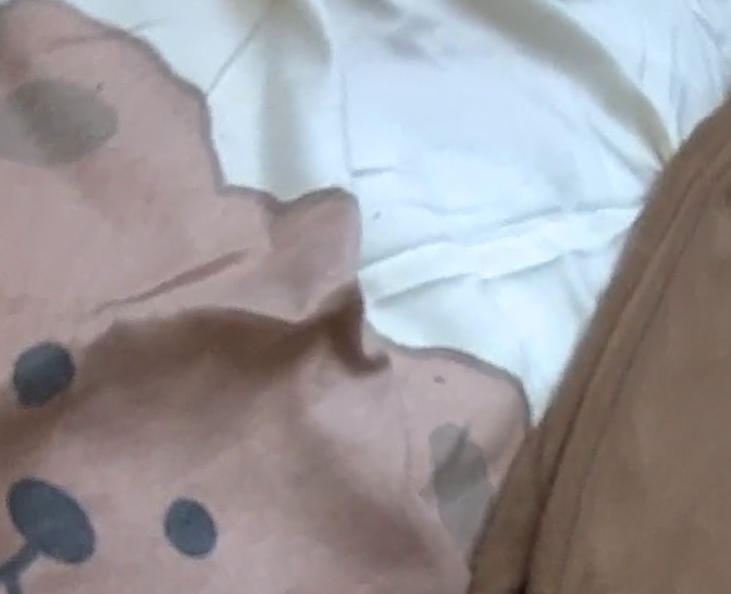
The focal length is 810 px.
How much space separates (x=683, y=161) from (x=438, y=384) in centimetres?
14.9

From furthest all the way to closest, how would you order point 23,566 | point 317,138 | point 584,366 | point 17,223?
point 584,366, point 317,138, point 17,223, point 23,566

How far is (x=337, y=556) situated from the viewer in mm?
134

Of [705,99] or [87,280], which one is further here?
[705,99]

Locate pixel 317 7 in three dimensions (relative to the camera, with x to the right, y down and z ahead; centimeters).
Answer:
(-1.3, -6.4, 16.8)

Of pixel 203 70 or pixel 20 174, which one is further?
pixel 203 70

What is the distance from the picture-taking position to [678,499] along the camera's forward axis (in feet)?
0.627

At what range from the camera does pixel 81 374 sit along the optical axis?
112mm

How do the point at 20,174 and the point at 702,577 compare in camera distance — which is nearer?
the point at 20,174

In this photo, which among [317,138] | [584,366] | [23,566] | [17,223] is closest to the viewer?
[23,566]

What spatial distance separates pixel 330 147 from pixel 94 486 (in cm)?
8.1

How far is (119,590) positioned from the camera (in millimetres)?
112

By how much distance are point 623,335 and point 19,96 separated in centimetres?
15.4

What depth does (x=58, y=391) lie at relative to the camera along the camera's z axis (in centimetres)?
11.1

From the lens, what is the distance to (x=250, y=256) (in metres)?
0.146

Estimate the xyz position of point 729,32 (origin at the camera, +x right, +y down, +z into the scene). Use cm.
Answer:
(15.7, -12.7, 32.4)

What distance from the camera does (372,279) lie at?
0.562 ft

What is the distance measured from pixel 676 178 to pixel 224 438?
0.618ft

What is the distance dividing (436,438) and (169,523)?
0.060m

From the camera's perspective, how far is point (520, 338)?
0.623ft

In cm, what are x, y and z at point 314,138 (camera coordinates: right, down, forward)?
(-1.1, -3.2, 16.1)

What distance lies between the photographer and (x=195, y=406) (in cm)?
12.8

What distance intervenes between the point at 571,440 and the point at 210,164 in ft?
0.317
